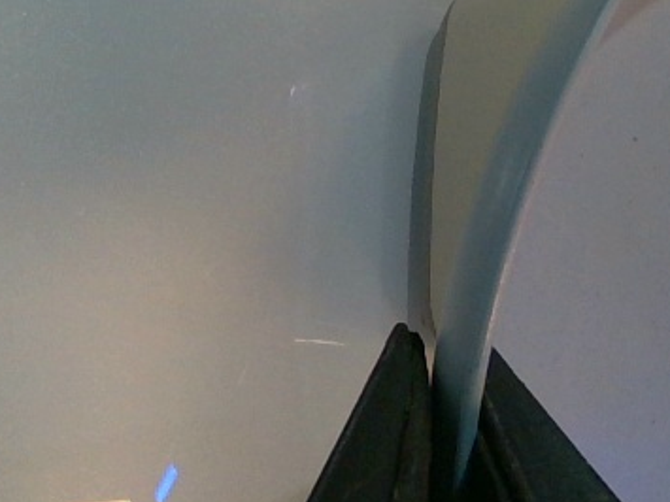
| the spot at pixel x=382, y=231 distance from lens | 43.6 centimeters |
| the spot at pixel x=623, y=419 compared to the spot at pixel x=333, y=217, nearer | the spot at pixel x=623, y=419 |
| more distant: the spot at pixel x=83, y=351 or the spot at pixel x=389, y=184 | the spot at pixel x=389, y=184 |
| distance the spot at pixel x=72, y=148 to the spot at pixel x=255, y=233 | 10.0 centimeters |
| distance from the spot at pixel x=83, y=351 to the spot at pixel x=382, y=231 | 17.4 centimeters |
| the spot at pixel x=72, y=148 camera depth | 35.8 centimeters |
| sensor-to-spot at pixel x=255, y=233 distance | 40.0 centimeters |
